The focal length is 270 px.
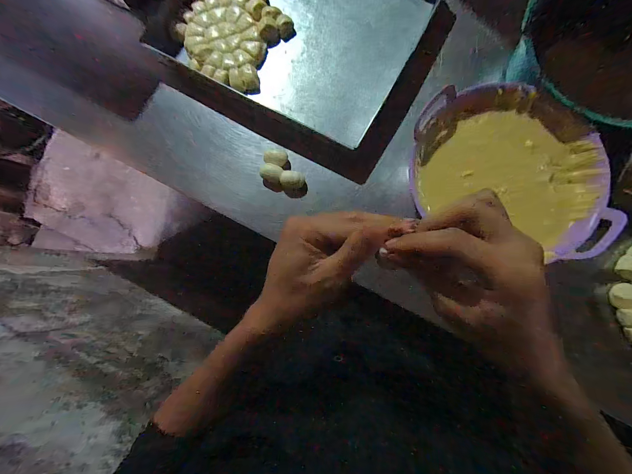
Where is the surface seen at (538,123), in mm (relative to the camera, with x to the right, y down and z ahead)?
(360, -184, 435)

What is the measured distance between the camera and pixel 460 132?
0.450 meters

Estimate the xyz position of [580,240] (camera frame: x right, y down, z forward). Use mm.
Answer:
(388, 5, 395)

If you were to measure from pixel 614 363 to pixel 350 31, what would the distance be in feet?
2.666

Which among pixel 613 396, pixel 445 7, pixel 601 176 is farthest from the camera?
pixel 445 7

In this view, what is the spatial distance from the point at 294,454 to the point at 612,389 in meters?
0.606

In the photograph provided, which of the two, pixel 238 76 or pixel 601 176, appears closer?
pixel 601 176

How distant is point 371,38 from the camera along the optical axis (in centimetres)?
56.9

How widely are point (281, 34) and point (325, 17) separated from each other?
105 mm

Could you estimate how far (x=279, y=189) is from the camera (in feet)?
1.790

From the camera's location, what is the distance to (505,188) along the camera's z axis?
1.429 feet

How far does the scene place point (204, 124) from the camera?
1.904ft

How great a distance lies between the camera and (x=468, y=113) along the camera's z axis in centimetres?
44.8

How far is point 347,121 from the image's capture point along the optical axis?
0.556m

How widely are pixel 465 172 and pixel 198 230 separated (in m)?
0.600

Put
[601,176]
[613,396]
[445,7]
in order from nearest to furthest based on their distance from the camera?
[601,176] < [613,396] < [445,7]

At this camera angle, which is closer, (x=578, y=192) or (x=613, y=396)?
(x=578, y=192)

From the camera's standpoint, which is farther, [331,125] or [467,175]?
[331,125]

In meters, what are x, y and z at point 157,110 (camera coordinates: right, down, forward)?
(-0.378, -0.303, 0.643)

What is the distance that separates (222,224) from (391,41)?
552 millimetres

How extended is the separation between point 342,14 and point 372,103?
0.732 ft

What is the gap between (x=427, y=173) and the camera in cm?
44.7

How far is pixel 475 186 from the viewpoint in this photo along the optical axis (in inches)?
17.47
